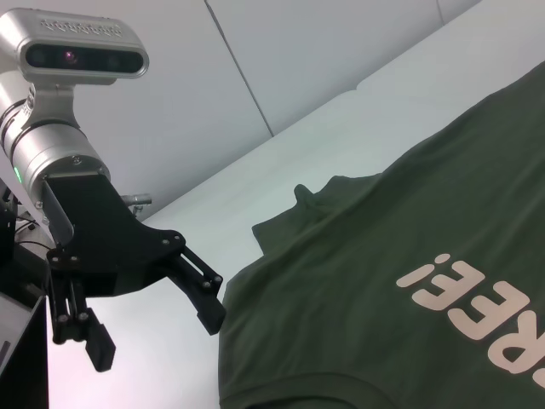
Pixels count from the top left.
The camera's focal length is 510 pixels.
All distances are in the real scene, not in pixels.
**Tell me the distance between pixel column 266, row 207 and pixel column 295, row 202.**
approx 4.5cm

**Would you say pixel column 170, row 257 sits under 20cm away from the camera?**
no

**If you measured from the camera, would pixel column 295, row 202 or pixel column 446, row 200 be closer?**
Pixel column 446, row 200 is closest.

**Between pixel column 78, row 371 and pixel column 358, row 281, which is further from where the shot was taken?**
The more distant is pixel column 78, row 371.

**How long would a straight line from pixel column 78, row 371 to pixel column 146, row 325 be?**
Just about 8.1cm.

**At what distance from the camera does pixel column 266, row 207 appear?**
I'd estimate 66.7cm.

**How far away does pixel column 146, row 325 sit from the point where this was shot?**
The depth is 56.6cm.

